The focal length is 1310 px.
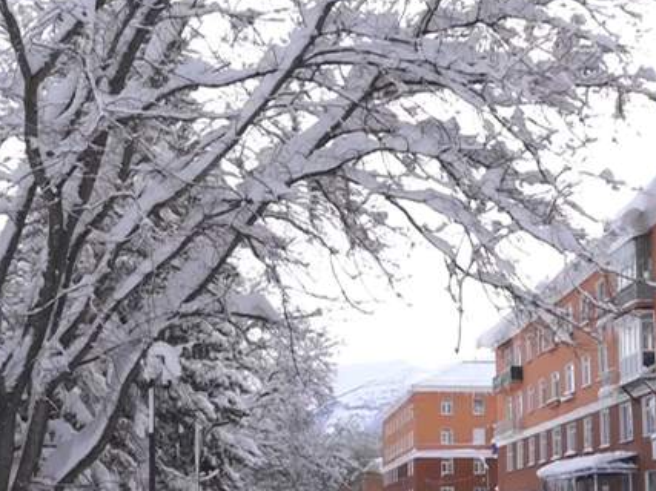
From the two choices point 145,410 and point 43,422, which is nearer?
point 43,422

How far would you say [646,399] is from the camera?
158 feet

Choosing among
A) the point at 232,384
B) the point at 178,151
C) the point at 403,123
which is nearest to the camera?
the point at 403,123

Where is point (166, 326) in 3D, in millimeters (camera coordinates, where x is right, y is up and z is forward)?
(-2003, -1003, 16302)

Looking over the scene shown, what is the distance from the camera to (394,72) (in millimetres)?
13799

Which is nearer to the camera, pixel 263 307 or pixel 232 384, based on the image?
pixel 263 307

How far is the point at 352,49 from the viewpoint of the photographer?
13703mm

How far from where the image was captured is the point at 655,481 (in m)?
46.8

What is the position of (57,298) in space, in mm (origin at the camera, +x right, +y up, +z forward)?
(-3052, -599, 14845)

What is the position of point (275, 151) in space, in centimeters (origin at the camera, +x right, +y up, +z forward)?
(-61, 110, 1537)

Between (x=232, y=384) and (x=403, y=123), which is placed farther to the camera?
(x=232, y=384)

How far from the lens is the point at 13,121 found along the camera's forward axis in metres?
14.7

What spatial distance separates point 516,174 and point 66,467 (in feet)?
23.8

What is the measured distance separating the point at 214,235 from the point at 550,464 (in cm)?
4682

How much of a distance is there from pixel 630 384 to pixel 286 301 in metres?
34.4

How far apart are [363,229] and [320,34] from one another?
113 inches

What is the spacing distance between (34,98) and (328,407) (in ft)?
77.6

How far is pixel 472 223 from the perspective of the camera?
13.9 metres

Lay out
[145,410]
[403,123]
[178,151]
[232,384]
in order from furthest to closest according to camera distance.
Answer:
[232,384], [145,410], [178,151], [403,123]

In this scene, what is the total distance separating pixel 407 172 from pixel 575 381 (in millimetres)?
46084

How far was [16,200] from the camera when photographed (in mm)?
15703

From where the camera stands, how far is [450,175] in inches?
559

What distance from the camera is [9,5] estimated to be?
43.0 ft
